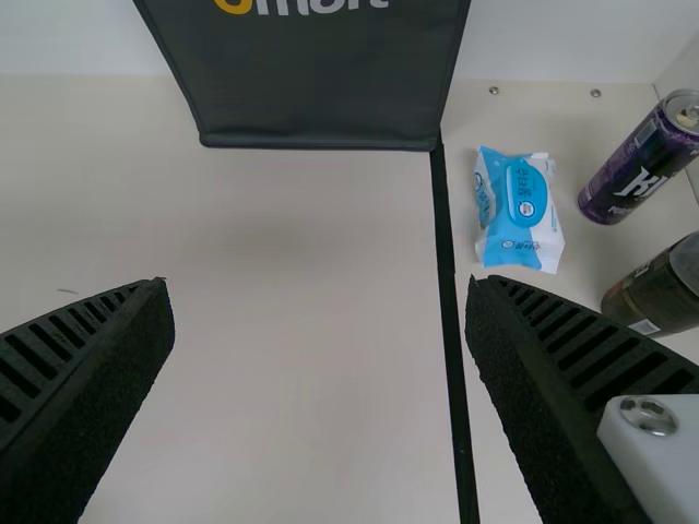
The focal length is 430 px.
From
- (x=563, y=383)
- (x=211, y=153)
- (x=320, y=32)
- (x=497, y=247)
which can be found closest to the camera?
(x=563, y=383)

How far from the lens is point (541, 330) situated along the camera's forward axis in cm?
8.8

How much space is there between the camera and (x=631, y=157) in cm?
41.7

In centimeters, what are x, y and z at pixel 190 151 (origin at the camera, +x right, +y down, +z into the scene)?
(-20.2, -14.0, 54.0)

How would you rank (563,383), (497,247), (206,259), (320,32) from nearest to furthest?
(563,383) → (320,32) → (497,247) → (206,259)

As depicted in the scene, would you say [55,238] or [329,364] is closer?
[329,364]

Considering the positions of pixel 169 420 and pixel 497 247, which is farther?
pixel 497 247

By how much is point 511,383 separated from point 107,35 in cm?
65.2

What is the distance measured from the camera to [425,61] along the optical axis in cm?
43.1

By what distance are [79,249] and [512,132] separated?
1.797 feet

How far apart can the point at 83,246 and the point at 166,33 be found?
0.822 feet

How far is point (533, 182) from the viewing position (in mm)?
451

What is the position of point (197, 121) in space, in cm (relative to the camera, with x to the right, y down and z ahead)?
(-18.5, -16.9, 51.4)

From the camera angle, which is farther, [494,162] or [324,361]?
[494,162]

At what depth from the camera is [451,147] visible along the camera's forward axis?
54.7 centimetres

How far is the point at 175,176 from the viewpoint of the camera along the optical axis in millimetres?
524

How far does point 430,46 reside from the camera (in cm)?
41.6

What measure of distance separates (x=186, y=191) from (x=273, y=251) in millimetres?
137

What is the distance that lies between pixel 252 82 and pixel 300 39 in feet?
0.25

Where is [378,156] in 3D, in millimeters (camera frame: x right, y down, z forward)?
(35, -131, 538)

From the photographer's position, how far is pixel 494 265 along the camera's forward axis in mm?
460

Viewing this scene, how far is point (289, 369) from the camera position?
42.8 cm

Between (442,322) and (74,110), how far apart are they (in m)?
0.55
